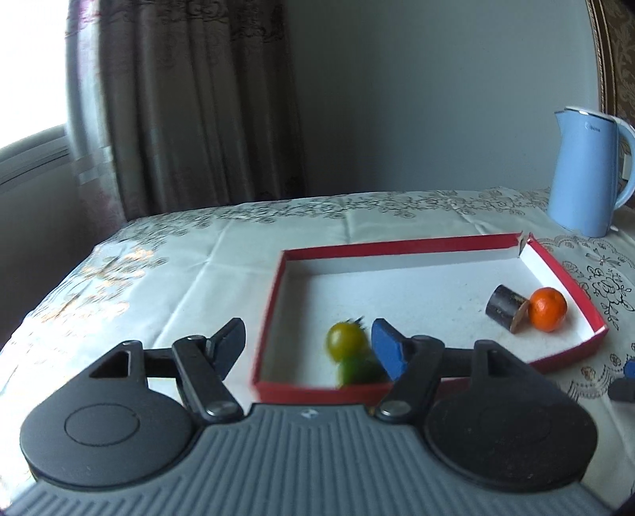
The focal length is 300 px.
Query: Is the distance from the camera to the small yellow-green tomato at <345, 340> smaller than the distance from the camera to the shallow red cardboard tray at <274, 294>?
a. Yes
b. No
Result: a.
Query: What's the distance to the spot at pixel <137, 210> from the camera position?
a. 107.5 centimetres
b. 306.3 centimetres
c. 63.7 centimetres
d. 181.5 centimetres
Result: c.
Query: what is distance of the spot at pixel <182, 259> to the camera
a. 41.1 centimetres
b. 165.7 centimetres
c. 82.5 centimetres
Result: a.
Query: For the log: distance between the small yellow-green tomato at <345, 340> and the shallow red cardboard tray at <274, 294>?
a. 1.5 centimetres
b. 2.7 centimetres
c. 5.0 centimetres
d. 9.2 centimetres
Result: d.
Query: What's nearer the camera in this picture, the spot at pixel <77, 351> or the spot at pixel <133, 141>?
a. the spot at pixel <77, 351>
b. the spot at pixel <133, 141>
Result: a.
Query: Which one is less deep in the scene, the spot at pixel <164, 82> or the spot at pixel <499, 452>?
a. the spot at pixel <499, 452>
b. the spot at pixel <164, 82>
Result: a.
